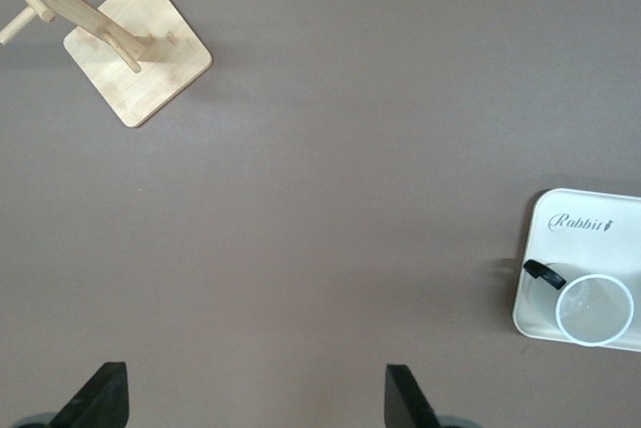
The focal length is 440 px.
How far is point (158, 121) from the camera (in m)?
0.644
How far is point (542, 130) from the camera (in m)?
0.613
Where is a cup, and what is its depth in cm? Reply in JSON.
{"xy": [594, 303], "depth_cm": 62.2}
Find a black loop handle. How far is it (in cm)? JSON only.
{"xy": [536, 269], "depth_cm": 59.9}
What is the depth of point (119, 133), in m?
0.651
